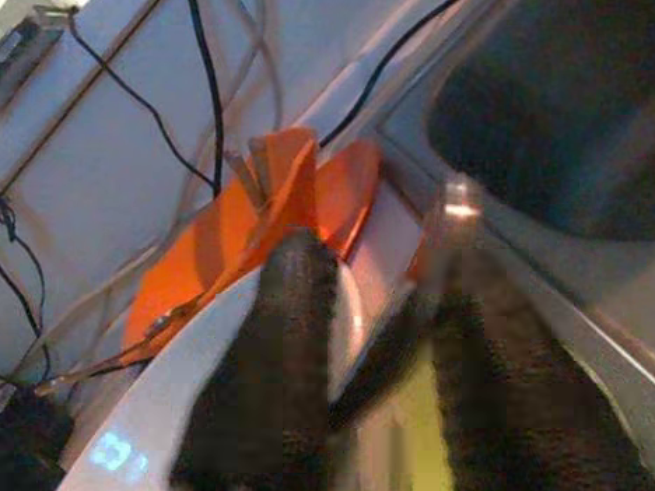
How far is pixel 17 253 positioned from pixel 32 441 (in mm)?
171

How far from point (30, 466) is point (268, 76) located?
37.3 cm

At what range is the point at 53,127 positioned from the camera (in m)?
0.48

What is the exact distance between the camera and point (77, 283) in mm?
552

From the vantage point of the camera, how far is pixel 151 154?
1.660 ft

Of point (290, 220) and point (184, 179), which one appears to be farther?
point (184, 179)

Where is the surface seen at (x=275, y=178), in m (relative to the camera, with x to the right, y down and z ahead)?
(-0.034, -0.044, 0.370)

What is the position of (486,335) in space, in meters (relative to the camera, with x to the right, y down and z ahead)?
(0.019, 0.011, 0.069)

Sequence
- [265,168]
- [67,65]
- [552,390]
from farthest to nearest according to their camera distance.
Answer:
1. [67,65]
2. [265,168]
3. [552,390]

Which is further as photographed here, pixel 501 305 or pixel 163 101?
pixel 163 101

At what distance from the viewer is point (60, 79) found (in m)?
0.46

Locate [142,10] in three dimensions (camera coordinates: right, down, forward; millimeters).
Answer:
(-151, -192, 454)

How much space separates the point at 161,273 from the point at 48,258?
0.18 metres

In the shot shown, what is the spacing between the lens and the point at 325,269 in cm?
8.4

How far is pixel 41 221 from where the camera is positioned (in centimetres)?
52.0

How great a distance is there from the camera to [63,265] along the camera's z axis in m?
0.54

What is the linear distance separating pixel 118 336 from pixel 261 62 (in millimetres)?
299

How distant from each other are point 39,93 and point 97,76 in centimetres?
4.8

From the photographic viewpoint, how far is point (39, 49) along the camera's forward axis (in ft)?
1.44

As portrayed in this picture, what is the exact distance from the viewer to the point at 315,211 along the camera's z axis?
1.142 ft

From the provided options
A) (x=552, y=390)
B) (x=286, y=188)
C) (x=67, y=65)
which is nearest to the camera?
(x=552, y=390)

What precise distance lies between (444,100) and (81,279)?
38.1 cm

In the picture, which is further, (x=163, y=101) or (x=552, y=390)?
(x=163, y=101)
